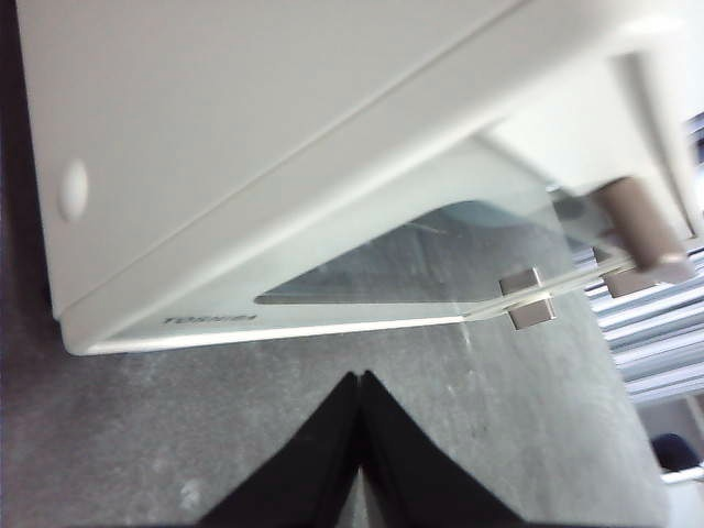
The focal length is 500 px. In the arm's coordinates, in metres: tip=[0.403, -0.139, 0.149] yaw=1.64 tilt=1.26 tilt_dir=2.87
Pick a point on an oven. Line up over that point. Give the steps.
Oven: pixel (220, 111)
Spot straight below the gripper: (113, 506)
Offset right in the picture: about -0.058 m (measured parallel to the ground, though from here the point appears right of the landing spot)
Offset up in the picture: about 0.045 m
Picture right, in the arm's axes = (cos(yaw), sin(yaw)) = (cos(1.64), sin(1.64)) = (-0.069, 0.998)
Picture up, in the arm's axes = (-sin(yaw), cos(yaw)) = (-0.998, -0.069)
Move = offset right * picture right + offset up * picture up = -0.058 * (-0.069, 0.998) + 0.045 * (-0.998, -0.069) = (-0.041, -0.061) m
Goal = tip + move = (0.403, -0.139) + (-0.041, -0.061) = (0.362, -0.200) m
Distance to move = sqrt((-0.041)^2 + (-0.061)^2) = 0.073 m
Lined up to begin with (within 0.02 m)? 0.073 >= 0.02, so no
